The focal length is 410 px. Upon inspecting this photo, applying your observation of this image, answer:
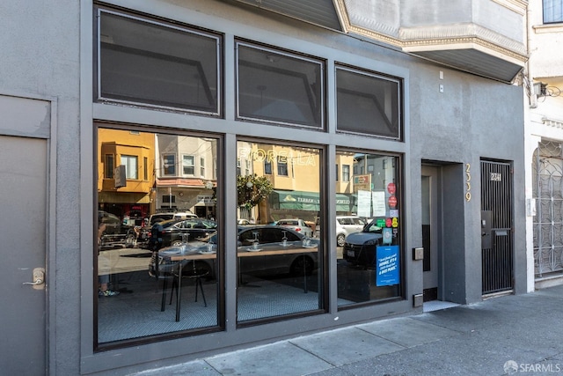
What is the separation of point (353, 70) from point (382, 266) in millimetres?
3144

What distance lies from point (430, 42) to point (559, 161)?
214 inches

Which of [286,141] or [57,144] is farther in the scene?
[286,141]

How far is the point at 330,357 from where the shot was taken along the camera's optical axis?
4.92 metres

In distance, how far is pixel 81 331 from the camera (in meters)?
4.10

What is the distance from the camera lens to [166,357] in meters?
4.56

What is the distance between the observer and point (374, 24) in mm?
6488

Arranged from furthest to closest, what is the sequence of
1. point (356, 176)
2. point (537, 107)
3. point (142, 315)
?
point (537, 107) → point (356, 176) → point (142, 315)

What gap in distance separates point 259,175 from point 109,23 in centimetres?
264

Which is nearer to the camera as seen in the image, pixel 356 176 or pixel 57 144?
pixel 57 144

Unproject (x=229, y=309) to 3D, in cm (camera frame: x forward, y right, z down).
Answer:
(500, -64, 148)

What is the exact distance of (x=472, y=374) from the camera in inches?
177

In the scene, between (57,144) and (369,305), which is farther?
(369,305)

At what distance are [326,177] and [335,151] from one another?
404 mm

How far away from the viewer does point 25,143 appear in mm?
3996

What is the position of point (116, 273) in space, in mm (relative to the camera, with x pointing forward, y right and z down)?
(5598, -2254, 1166)

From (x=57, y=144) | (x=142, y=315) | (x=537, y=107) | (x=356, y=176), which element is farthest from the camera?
(x=537, y=107)

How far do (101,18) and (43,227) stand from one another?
90.0 inches

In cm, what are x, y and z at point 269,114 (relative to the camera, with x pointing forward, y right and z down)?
(554, -16, -100)

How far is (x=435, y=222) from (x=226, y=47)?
5.15 meters

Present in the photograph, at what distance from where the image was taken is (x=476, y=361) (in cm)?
486

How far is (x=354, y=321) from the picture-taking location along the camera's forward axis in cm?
607

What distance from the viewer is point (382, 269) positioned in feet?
21.7
